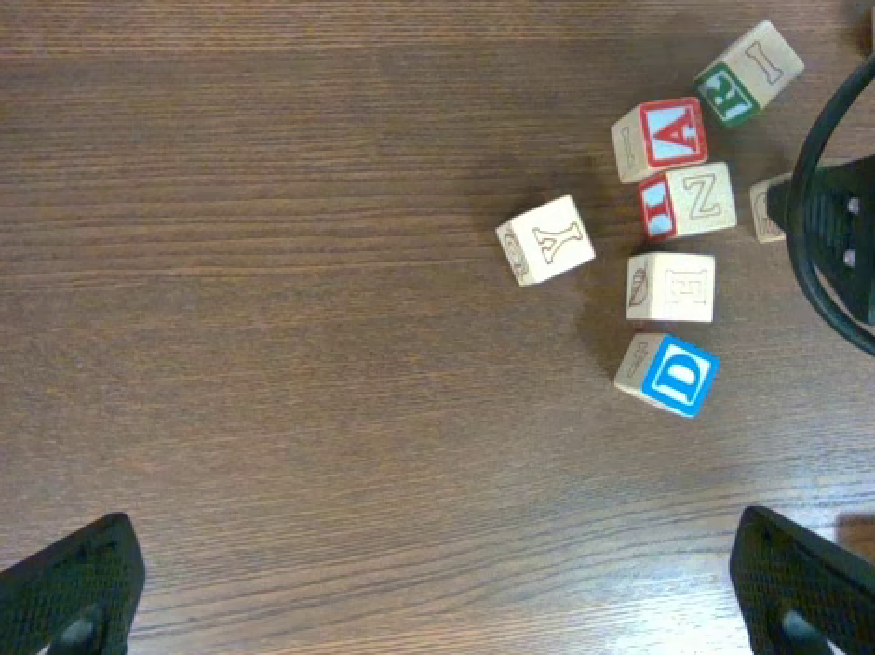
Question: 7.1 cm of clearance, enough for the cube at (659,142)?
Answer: Yes.

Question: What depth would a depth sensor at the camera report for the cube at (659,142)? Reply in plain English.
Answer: Depth: 27.2 cm.

